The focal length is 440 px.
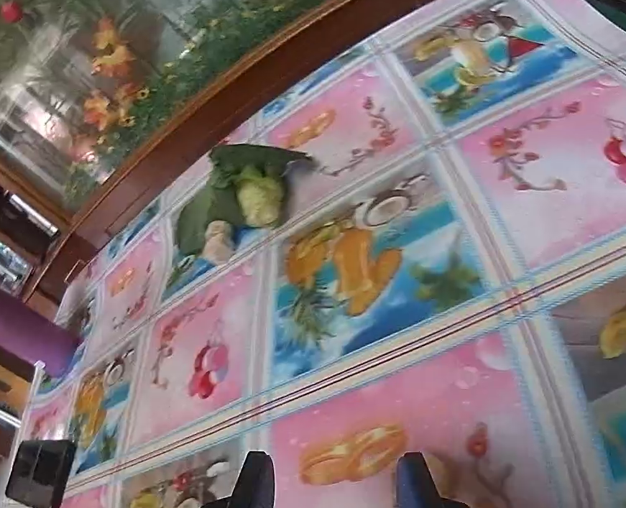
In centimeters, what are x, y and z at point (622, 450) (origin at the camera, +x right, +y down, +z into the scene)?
(10.6, 6.1, 11.2)

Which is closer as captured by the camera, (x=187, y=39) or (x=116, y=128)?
(x=187, y=39)

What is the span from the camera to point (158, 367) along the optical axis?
0.33 metres

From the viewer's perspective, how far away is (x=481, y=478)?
0.451 feet

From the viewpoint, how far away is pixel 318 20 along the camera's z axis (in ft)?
3.29

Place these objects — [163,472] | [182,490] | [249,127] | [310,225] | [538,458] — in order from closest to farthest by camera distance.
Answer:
[538,458] < [182,490] < [163,472] < [310,225] < [249,127]

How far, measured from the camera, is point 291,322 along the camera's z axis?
26.3 cm

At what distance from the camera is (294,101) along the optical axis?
0.43 m

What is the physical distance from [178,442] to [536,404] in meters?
0.22

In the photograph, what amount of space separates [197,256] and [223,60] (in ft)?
3.07

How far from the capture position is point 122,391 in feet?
1.15

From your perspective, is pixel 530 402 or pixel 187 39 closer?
pixel 530 402

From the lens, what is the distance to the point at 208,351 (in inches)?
11.75

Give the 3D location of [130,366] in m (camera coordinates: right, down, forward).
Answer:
(-0.167, 0.095, 0.369)

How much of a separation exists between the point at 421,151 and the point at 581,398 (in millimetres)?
205

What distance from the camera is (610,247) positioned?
0.538 ft

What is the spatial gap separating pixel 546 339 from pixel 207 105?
1150 millimetres

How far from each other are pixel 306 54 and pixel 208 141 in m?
0.37

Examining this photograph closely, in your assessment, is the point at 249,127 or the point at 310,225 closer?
the point at 310,225

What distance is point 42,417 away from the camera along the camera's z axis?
46.2 centimetres

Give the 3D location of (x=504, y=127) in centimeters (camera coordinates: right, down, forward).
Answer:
(12.1, -8.7, 26.2)

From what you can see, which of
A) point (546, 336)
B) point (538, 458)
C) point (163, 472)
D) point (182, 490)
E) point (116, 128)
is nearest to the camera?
point (538, 458)

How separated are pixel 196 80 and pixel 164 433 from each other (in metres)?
1.13
